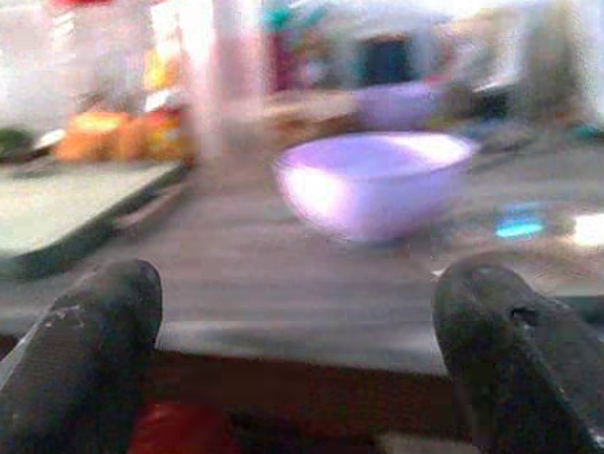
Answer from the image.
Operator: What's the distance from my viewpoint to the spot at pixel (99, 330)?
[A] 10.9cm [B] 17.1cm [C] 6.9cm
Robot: C
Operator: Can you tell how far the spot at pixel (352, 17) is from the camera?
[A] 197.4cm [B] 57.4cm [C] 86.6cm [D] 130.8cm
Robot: C
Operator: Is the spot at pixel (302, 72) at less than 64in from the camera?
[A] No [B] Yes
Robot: B
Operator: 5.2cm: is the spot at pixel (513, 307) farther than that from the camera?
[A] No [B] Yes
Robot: B
